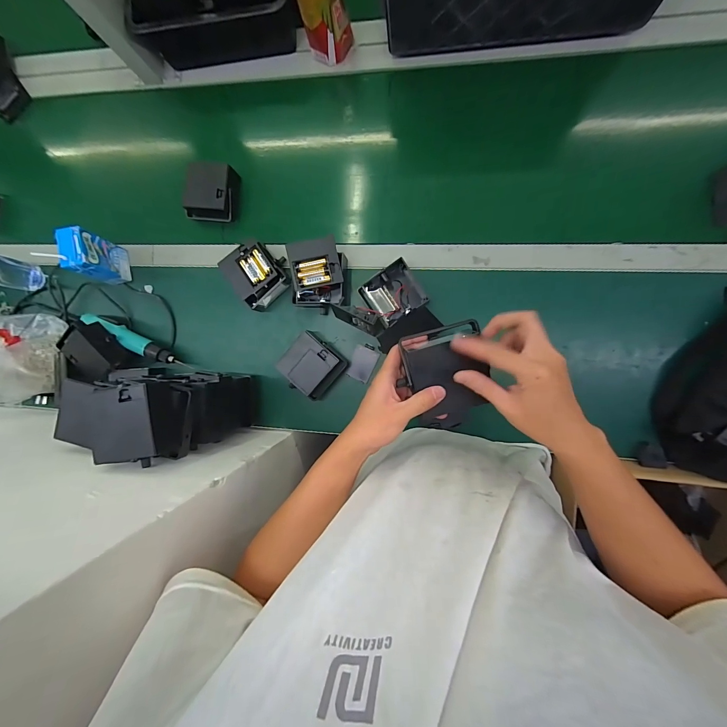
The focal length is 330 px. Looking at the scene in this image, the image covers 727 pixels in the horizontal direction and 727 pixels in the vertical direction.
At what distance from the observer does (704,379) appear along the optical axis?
1.560ft

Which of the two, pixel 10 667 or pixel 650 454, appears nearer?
pixel 10 667

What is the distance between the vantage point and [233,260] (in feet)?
1.840

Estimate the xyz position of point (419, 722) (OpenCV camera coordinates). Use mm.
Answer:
(27, 172, 156)

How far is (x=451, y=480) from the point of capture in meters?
0.337

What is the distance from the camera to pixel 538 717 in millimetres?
164

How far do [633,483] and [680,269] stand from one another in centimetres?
41.3

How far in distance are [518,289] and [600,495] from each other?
0.349 m

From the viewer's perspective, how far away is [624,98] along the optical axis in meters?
0.899

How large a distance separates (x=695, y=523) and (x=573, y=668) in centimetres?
68.1

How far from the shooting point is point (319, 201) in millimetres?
937

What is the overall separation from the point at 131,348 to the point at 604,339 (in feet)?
2.724

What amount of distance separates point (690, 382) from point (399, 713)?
0.590 meters

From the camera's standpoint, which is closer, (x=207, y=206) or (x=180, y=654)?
(x=180, y=654)

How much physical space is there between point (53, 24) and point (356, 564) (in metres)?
1.524

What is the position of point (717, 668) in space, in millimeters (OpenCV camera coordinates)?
(221, 191, 203)

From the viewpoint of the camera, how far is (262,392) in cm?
61.4

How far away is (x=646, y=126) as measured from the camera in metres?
0.552

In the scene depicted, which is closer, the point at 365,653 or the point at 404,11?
the point at 365,653

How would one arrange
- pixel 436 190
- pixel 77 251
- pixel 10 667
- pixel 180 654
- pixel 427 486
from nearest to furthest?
pixel 10 667, pixel 180 654, pixel 427 486, pixel 77 251, pixel 436 190

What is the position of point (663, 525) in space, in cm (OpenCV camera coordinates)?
(27.3, 14.8, 29.6)

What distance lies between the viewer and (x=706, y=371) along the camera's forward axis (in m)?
0.478

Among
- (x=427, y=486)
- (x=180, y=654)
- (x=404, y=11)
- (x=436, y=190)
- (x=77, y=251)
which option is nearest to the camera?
(x=180, y=654)
